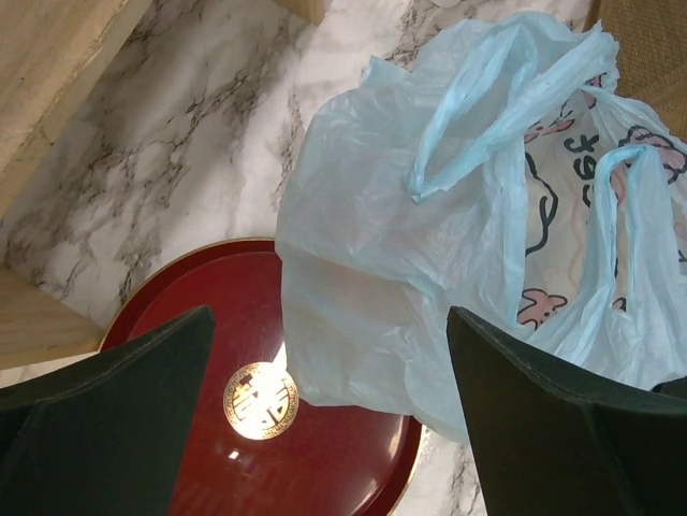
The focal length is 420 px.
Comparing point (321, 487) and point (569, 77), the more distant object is point (321, 487).
